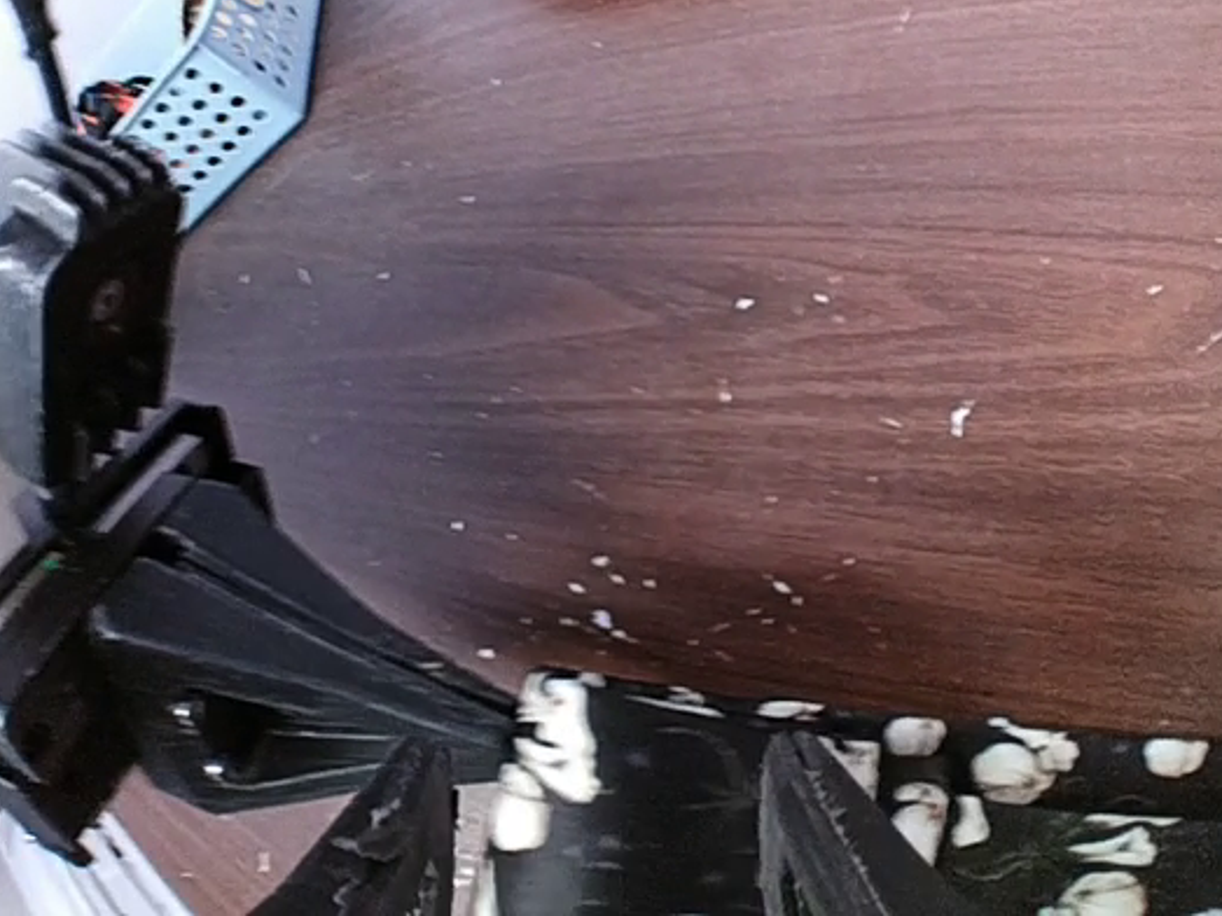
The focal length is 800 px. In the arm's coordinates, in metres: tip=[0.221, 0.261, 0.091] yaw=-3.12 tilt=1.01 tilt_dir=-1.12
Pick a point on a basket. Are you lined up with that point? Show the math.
Basket: at (232, 87)
Going straight down, the gripper lands at: (698, 764)
Error right in the image ≈ -0.246 m
Error up in the image ≈ 0.304 m
Image right, in the arm's axes = (cos(yaw), sin(yaw)) = (cos(-3.12), sin(-3.12)) = (-1.000, -0.022)
Image up, in the arm's axes = (-sin(yaw), cos(yaw)) = (0.022, -1.000)
Move = error right · image right + error up · image up = -0.246 · (-1.000, -0.022) + 0.304 · (0.022, -1.000) = (0.253, -0.299) m
Target = tip + move = (0.221, 0.261) + (0.253, -0.299) = (0.474, -0.038) m
Distance to move = √(0.253² + (-0.299)²) = 0.392 m
Lined up (within 0.02 m)? 0.392 ≥ 0.02, so no
